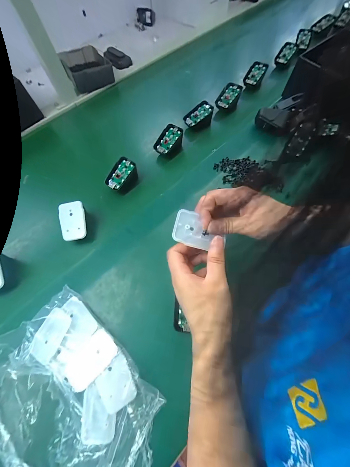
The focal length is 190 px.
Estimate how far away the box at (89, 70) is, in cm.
57.4
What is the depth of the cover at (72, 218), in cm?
35.1
